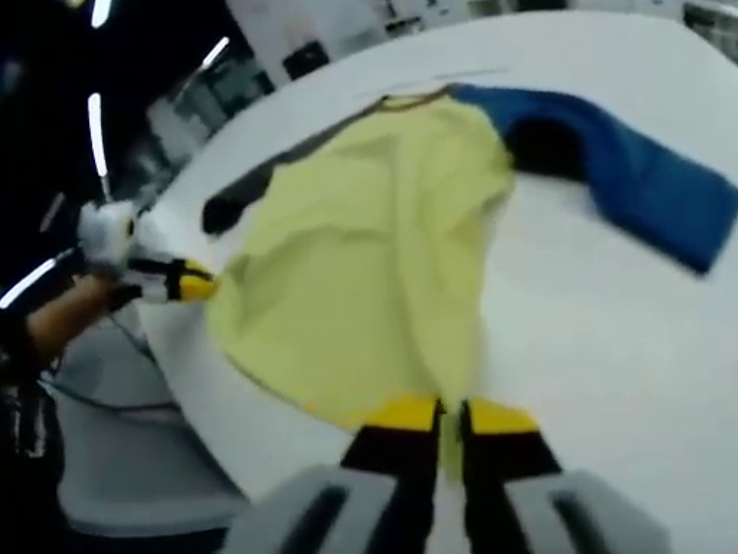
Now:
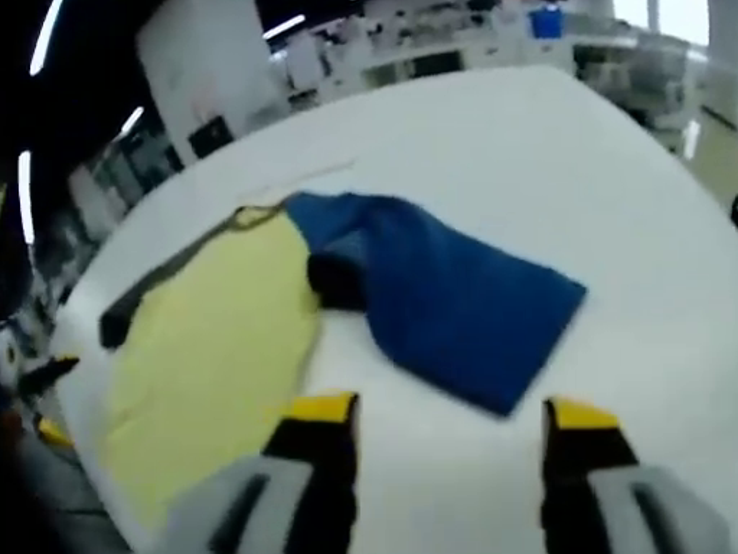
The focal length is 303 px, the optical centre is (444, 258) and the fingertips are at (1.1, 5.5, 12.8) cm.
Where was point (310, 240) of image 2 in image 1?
[488, 117]
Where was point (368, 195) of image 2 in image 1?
[536, 91]
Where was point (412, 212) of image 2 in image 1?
[593, 107]
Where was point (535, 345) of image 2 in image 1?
[716, 225]
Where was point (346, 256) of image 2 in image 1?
[564, 122]
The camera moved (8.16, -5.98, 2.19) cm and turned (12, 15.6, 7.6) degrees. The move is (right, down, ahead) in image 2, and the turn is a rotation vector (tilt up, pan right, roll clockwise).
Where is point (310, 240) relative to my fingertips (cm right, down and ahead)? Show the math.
Same point in image 1: (488, 117)
Lens distortion: too large to triangulate
Depth by eye ≈ 28.3 cm
Right of the camera ≈ -13.4 cm
Down from the camera ≈ -1.8 cm
From the fingertips = (right, down, depth) - fingertips = (-13.4, -1.8, 28.3) - (1.1, 5.5, 12.8) = (-14.5, -7.3, 15.5) cm
If I closed now, would that point be between the fingertips? no
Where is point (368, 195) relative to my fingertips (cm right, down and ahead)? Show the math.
Same point in image 1: (536, 91)
Lens distortion: too large to triangulate
Depth by eye ≈ 31.8 cm
Right of the camera ≈ -8.3 cm
Down from the camera ≈ -6.8 cm
From the fingertips = (right, down, depth) - fingertips = (-8.3, -6.8, 31.8) - (1.1, 5.5, 12.8) = (-9.4, -12.3, 19.0) cm
If I closed now, would that point be between the fingertips? no
